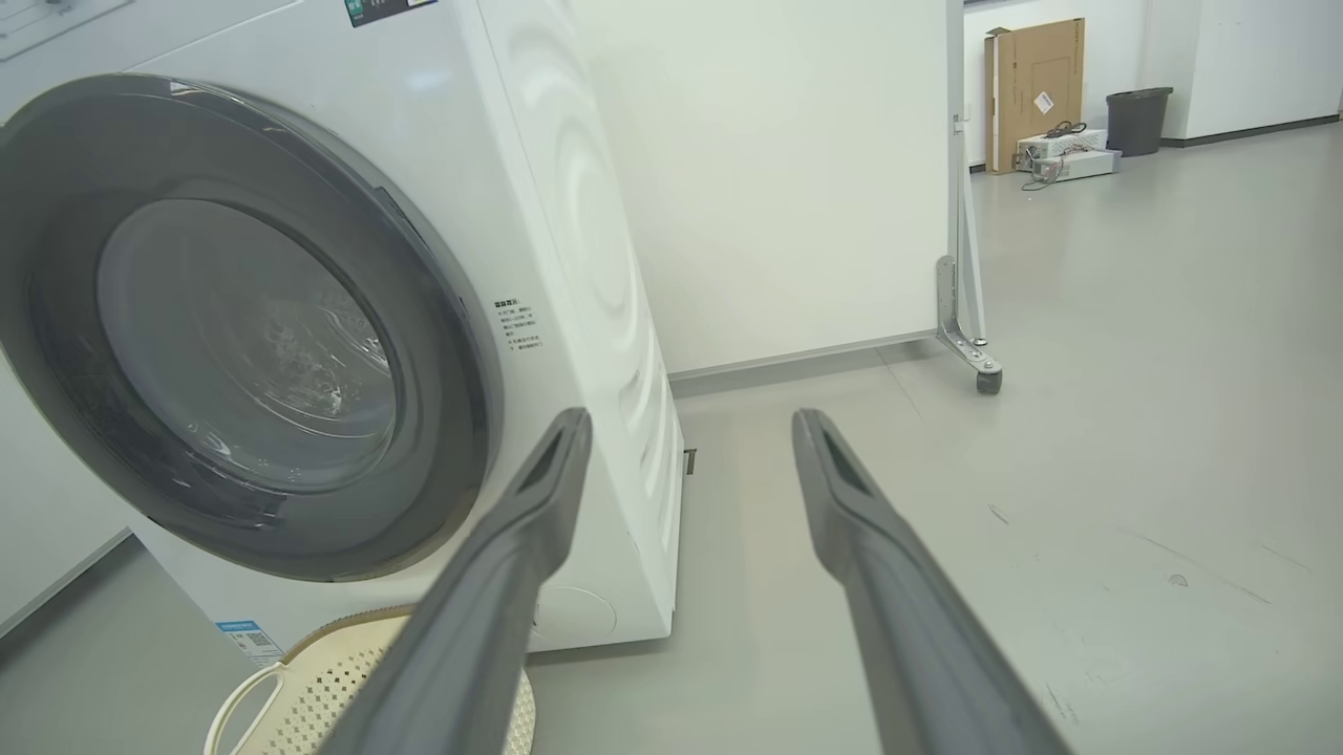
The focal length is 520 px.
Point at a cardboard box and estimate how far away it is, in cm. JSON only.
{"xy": [1032, 56], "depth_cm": 266.4}
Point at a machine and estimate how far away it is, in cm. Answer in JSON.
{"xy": [323, 292], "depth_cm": 44.9}
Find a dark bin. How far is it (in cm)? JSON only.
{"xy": [1135, 106], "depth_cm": 241.7}
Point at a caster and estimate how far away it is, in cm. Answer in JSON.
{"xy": [990, 379], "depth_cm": 90.9}
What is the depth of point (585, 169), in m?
0.579
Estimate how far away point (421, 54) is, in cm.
34.0
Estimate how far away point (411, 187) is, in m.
0.378
